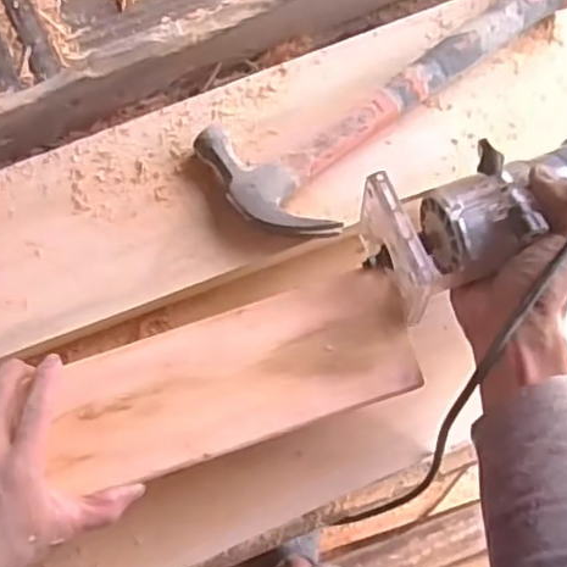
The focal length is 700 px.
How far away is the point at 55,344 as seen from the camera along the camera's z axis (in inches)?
21.56

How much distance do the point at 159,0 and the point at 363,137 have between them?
9.85 inches

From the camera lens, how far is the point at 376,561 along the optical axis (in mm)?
1328

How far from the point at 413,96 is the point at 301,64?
0.099m

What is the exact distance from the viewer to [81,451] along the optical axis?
1.556 feet

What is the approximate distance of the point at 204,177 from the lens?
1.932 feet

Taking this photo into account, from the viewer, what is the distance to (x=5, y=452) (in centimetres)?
43.4

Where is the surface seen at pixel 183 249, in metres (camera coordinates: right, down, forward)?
(-0.083, -0.027, 0.571)

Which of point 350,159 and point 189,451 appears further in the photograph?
point 350,159

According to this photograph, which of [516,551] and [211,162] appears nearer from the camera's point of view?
[516,551]

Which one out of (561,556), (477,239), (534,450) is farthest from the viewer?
(477,239)

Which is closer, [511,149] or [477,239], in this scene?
[477,239]

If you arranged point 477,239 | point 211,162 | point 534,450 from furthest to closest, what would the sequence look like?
point 211,162
point 477,239
point 534,450

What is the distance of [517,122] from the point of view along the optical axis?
0.635m

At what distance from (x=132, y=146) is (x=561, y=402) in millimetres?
379

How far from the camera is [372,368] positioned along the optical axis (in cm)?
51.3

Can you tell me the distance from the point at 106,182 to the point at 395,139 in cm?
24.2

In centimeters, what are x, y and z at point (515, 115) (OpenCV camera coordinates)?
(18.8, -13.7, 63.6)

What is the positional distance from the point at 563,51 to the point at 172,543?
52.5cm

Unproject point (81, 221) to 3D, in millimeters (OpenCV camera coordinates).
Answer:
(-169, -51, 574)

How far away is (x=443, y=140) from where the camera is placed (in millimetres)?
622

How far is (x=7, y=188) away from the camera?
574 millimetres

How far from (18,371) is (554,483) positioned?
1.149 feet
